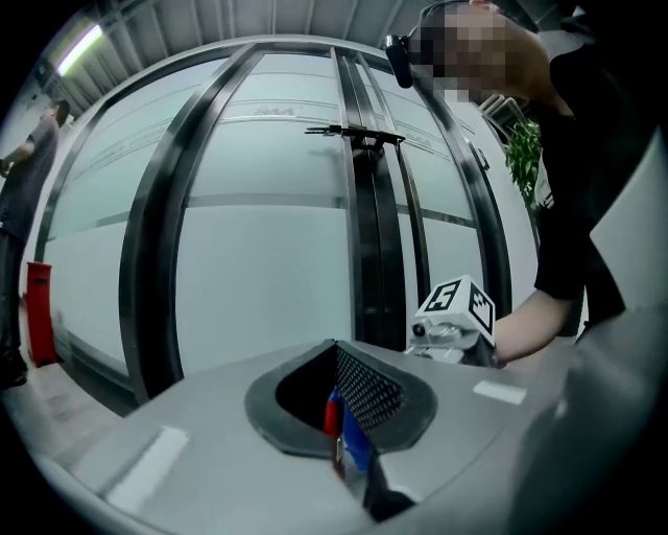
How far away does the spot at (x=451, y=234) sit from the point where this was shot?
It's about 0.662 metres away.

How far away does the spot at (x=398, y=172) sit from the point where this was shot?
It's about 0.637 metres away.

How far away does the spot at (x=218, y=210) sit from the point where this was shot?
It's about 0.448 metres away.

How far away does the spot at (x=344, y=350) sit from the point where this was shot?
It's about 0.095 metres away.

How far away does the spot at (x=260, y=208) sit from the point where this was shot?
It's about 0.481 metres away.

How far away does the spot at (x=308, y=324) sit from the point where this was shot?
It's about 0.460 metres away.

